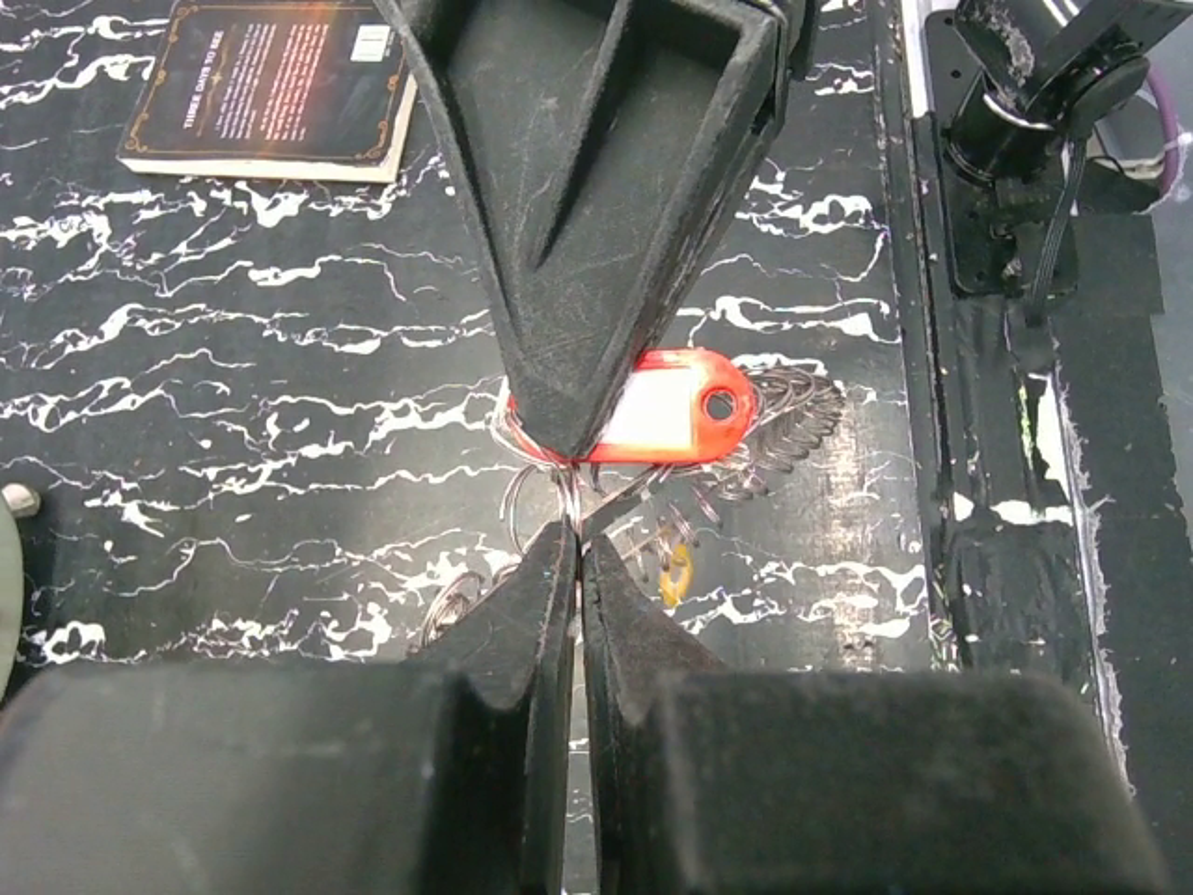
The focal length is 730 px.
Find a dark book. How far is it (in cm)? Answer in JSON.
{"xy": [263, 88], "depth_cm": 52.8}
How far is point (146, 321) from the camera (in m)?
0.508
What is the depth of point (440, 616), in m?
0.431
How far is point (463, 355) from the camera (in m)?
0.470
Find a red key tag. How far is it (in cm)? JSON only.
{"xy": [685, 409], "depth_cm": 14.0}
